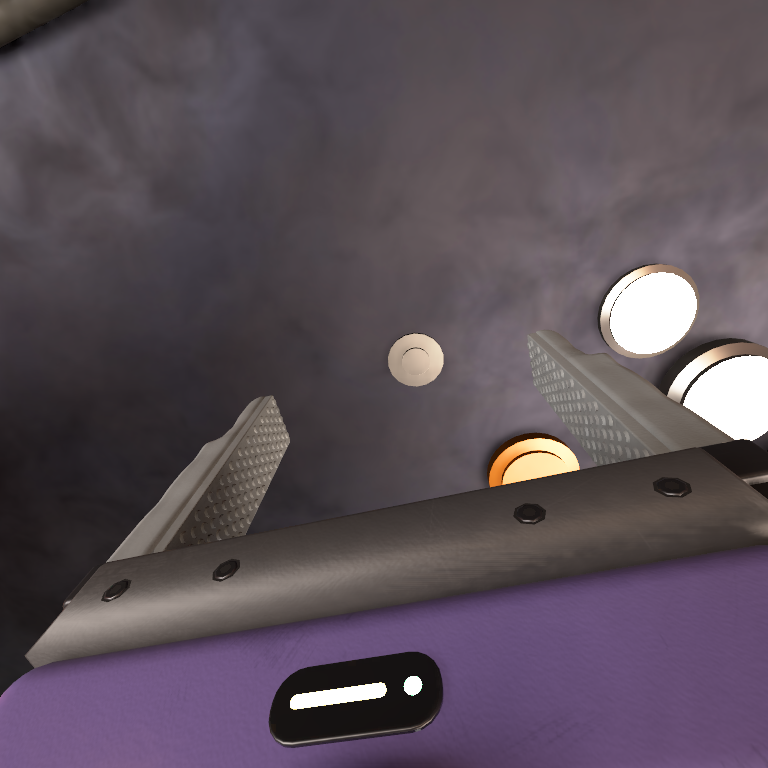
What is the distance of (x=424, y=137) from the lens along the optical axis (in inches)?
11.06

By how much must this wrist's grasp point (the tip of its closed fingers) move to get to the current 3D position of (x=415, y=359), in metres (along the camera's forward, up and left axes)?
(0.147, 0.022, -0.017)

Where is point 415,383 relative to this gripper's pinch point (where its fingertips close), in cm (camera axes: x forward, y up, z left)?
(15.7, 0.3, -1.8)

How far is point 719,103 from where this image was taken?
26.8cm

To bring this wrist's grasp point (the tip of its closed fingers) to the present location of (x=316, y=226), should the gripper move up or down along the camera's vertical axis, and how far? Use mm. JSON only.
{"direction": "up", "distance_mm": 115}

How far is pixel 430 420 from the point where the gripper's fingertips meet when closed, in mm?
178

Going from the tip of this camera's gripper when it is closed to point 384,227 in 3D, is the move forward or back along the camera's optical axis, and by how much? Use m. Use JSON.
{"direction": "forward", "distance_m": 0.117}

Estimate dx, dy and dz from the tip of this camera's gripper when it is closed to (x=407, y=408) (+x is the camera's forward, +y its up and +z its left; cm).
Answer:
(16.9, -1.8, -1.2)

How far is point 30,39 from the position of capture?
0.880 ft

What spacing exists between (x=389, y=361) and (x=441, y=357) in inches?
1.61

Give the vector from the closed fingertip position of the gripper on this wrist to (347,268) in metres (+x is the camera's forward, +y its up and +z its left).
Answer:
(0.129, 0.088, 0.035)

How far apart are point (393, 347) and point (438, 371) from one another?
4.1cm

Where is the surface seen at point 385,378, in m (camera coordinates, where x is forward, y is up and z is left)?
(0.345, 0.004, -0.001)

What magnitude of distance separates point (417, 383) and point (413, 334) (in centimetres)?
4.1

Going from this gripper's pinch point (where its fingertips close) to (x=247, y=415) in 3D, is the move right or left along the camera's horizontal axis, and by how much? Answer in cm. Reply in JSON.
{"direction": "left", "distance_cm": 6.2}

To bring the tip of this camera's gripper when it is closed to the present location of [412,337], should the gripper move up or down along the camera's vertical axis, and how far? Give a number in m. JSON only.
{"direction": "up", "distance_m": 0.039}

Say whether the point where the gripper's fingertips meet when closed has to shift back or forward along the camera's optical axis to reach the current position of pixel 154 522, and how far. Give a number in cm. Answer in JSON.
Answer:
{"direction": "back", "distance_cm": 7.3}

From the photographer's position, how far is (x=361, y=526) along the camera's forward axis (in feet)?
0.239

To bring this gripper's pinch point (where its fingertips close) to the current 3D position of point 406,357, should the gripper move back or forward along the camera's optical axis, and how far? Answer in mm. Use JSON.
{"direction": "forward", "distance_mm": 146}

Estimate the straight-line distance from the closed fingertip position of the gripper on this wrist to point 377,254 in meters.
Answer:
0.158
